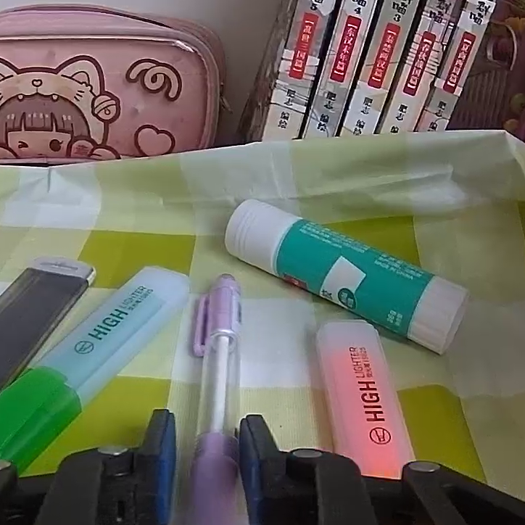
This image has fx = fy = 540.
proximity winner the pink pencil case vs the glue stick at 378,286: the glue stick
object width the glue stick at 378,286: 1.1 in
